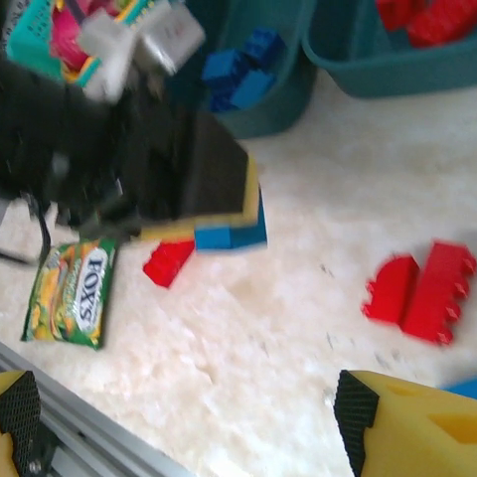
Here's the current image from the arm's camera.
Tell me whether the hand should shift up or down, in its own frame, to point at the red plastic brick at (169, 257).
down
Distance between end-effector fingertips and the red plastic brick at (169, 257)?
31 cm
